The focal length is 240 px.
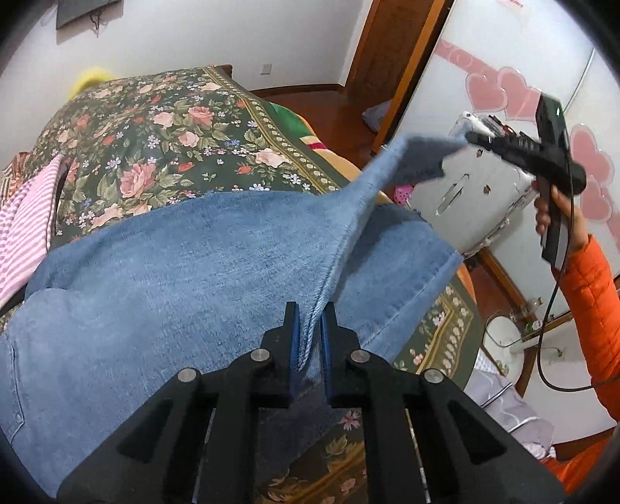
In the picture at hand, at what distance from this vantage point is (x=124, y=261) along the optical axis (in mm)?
142

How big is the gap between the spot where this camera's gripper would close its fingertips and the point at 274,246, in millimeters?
62

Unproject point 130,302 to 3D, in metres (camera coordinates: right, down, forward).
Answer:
(-0.121, 0.035, 0.124)

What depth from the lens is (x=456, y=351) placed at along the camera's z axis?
0.205 metres

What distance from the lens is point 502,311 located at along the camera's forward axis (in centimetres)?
94.7

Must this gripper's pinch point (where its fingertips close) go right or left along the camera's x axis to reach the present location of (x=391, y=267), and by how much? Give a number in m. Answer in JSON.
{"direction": "right", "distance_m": 0.086}

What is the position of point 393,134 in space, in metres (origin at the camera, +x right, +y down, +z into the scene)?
(0.482, -0.673, 1.212)

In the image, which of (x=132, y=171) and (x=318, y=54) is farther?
(x=318, y=54)

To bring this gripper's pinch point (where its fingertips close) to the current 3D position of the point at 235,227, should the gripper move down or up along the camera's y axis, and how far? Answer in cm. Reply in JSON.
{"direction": "up", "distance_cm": 5.3}

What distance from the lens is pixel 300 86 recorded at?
173.7 centimetres

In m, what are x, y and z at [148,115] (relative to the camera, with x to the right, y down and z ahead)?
(-0.281, -0.233, 0.292)

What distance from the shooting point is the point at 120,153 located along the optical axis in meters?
0.254

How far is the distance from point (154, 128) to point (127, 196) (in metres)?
0.131

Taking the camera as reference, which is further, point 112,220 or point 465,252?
point 465,252

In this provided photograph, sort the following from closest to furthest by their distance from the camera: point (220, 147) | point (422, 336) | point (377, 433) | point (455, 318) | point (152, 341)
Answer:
1. point (377, 433)
2. point (152, 341)
3. point (422, 336)
4. point (455, 318)
5. point (220, 147)

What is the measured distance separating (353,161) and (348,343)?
4.460 feet

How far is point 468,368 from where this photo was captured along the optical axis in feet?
0.639

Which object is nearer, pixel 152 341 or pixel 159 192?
pixel 152 341

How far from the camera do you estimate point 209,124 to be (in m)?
0.343

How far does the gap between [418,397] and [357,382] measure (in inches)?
0.84

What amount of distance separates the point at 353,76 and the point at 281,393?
7.806 ft

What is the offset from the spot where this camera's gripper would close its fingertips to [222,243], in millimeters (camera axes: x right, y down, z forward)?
(-65, -40, 38)

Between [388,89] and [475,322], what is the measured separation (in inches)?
76.95

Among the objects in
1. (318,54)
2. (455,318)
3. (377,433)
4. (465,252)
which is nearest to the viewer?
(377,433)

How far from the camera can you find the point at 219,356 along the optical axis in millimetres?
116

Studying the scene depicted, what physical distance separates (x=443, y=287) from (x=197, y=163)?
368mm

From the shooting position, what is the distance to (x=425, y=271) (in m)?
0.253
